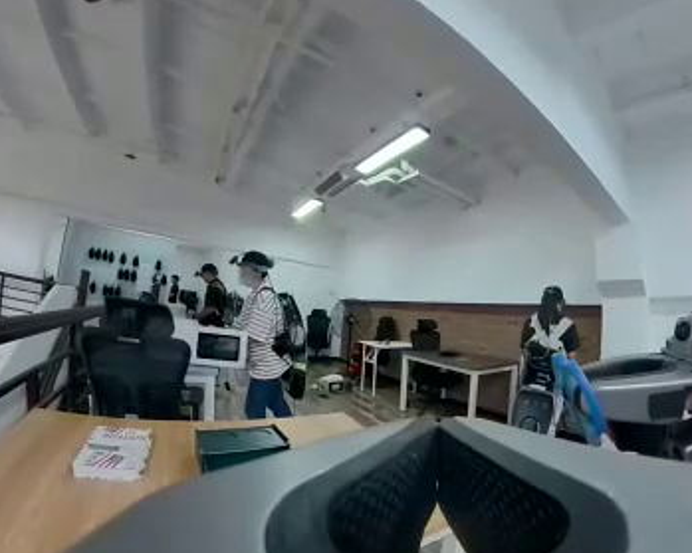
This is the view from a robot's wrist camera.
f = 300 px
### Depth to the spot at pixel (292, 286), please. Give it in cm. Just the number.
620.6

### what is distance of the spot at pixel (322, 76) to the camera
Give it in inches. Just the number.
110.1

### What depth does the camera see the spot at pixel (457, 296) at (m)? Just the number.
3.812

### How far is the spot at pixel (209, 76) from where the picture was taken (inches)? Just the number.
122.5

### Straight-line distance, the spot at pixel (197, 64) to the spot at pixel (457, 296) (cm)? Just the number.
424.4

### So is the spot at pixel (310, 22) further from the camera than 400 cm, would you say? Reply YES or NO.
NO

